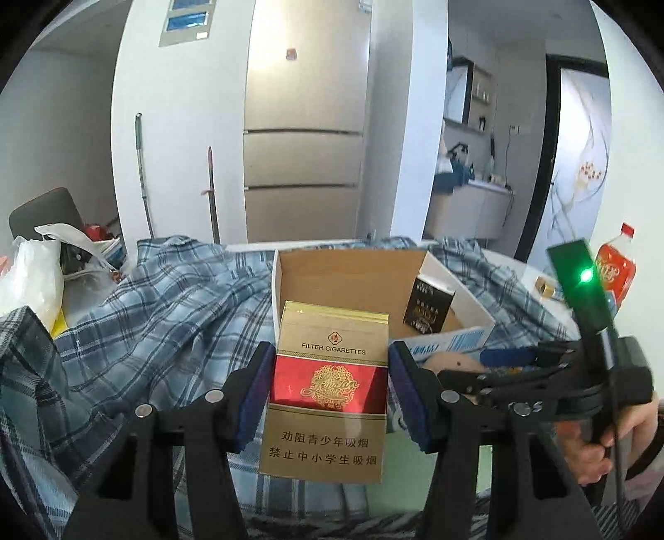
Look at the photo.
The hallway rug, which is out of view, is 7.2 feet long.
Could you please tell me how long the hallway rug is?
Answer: The hallway rug is 7.2 feet long.
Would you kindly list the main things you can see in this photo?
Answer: There is a cigarette pack, an open box with a small black box in it, a plaid cloth, a bottle with a red cap, a white plastic bag, a chair, a refrigerator and some gripper parts.
Find out if point <139, 280> is farther than 500 mm from the camera
Write 1 for yes and 0 for no.
Answer: 0
Of point <435, 171> and the pack at <328, 391>, which has the smaller depth?
Answer: Looks like the pack at <328, 391>.
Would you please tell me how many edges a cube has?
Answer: Twelve edges
Estimate the true distance between the pack at <328, 391> and point <310, 289>.
Answer: Somewhere around 239 mm.
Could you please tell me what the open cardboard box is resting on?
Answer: A plaid cloth
depth of point <492, 199> relative to point <310, 289>, how much more
Answer: Looks like 1097 mm.
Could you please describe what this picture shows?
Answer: A black gripper holds a gold and red cigarette pack in front of a surface covered with plaid cloth, while a hand grips another black device on the right and a room is visible behind.
